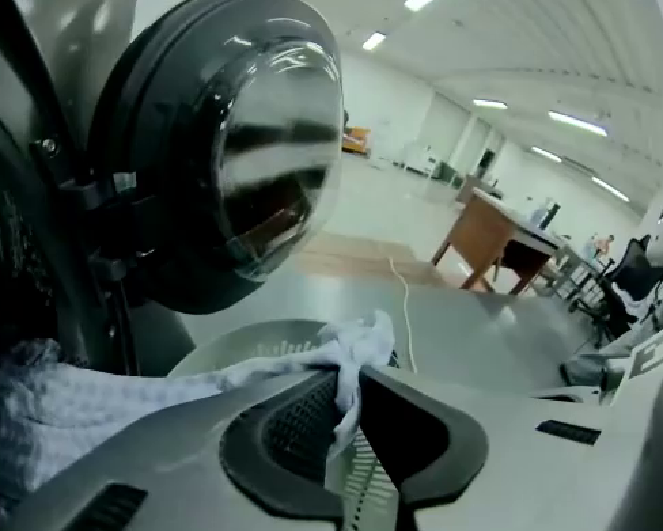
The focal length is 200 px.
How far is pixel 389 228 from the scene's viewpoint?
6.604ft

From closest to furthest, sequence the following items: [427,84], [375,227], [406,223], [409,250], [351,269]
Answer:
[351,269], [409,250], [375,227], [406,223], [427,84]

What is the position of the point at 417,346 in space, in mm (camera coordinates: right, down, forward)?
(293, 281, 640)

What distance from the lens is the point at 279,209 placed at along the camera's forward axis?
0.826 ft

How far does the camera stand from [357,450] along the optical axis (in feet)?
1.126

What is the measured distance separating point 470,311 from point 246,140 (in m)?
1.064

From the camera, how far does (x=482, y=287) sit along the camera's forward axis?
1380 mm

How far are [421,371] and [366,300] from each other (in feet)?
1.041

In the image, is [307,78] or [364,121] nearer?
[307,78]

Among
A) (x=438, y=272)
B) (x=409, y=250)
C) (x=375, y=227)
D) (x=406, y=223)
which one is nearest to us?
(x=438, y=272)

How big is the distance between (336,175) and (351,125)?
18.263 feet

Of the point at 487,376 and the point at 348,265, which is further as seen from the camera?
the point at 348,265

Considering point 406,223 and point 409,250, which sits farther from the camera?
point 406,223

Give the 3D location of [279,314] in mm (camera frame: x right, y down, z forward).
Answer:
(-167, 156, 638)

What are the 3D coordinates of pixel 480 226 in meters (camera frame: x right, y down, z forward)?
(0.802, -0.217, 0.947)

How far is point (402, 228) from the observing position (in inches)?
82.62

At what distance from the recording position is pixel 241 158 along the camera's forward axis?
16.5 centimetres

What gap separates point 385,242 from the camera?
5.005 ft

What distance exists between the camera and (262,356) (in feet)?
1.092

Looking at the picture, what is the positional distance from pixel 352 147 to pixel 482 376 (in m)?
5.645

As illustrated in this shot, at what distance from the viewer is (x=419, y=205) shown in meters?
2.993

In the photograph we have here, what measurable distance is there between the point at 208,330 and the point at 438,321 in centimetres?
81.7

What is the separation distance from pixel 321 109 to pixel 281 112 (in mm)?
100
